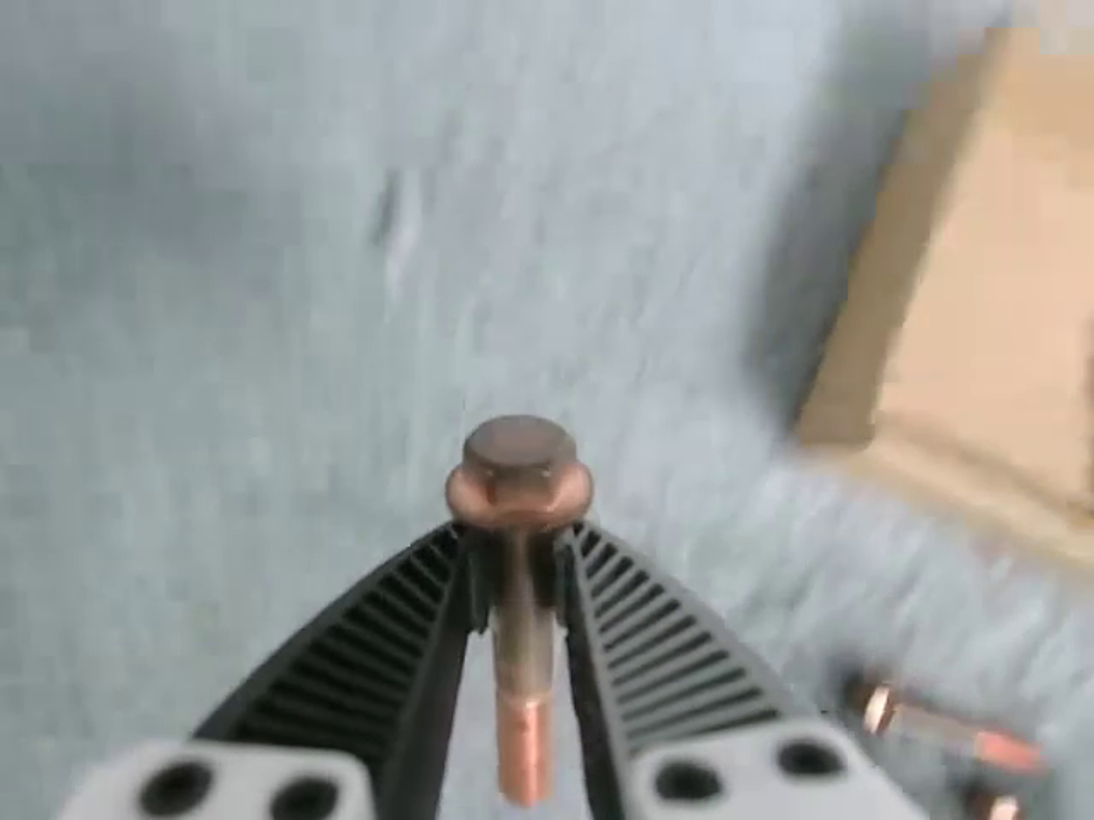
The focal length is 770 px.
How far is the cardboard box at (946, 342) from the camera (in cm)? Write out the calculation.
True span ~ 15.6 cm
Endpoints: (946, 76), (946, 506)
Span in pixels = 506 - 76 = 430 px
Depth = focal length * true span / span in pixels = 770 * 15.6 / 430 = 27.9 cm
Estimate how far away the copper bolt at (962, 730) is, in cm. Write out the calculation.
True span ~ 7.4 cm
Endpoints: (850, 701), (1040, 751)
Span in pixels = sqrt((1040 - 850)**2 + (751 - 701)**2) = 196 px
Depth = focal length * true span / span in pixels = 770 * 7.4 / 196 = 29.1 cm
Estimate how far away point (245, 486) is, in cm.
26.8
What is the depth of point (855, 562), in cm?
28.0
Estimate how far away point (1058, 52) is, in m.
0.261
